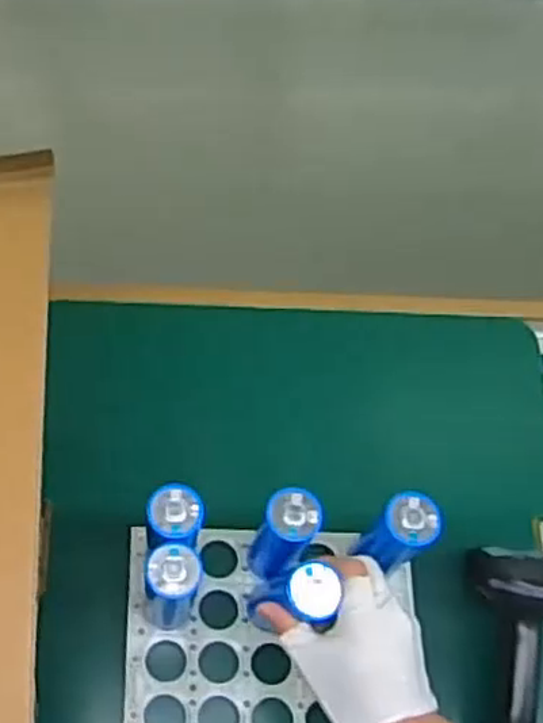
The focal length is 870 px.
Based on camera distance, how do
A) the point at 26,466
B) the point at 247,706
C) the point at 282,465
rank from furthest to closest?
the point at 282,465, the point at 247,706, the point at 26,466

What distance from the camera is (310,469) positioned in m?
0.98

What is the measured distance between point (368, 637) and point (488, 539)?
31.3cm

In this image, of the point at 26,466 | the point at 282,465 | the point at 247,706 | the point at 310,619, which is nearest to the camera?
the point at 26,466

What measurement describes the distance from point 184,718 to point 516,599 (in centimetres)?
27.9

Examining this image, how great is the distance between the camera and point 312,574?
23.70 inches

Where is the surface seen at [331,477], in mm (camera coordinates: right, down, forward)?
(64, 129, 968)

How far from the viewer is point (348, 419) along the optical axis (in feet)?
3.22

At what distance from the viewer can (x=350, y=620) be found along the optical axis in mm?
588

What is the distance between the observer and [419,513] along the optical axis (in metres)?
0.64

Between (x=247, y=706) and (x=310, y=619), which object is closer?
(x=310, y=619)

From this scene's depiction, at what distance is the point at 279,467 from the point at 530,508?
0.899 feet

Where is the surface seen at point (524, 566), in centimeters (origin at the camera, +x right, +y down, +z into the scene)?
(20.1, 16.6, 71.9)

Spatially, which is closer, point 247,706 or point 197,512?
point 197,512

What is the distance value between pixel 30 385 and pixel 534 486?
0.53 m

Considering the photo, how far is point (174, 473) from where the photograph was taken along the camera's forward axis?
0.99 meters

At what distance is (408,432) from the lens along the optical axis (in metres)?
0.94

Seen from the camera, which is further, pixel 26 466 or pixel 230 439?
pixel 230 439

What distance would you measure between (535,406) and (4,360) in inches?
21.60

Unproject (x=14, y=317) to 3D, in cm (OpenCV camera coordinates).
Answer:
(-16.4, -2.8, 54.2)

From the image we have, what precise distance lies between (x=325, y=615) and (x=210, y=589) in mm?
164

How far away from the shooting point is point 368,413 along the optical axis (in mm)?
973

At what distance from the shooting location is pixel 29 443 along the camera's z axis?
19.31 inches
